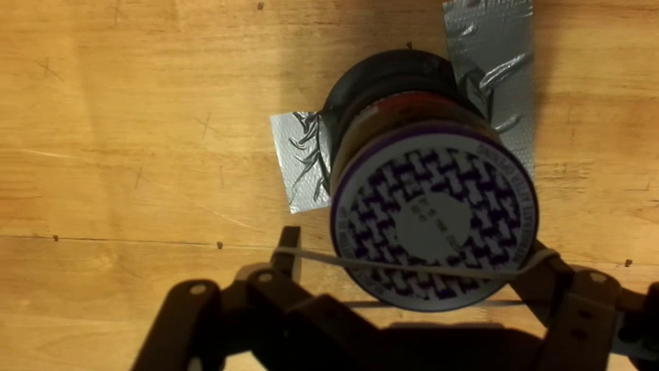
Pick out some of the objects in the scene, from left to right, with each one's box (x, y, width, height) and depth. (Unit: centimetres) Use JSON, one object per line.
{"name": "silver duct tape", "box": [270, 112, 61, 101], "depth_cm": 25.7}
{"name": "black round base", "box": [320, 49, 162, 113], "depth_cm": 22.4}
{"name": "jar with purple lid", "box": [330, 68, 209, 243], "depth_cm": 11.6}
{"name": "silver duct tape", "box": [444, 0, 91, 177], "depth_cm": 22.5}

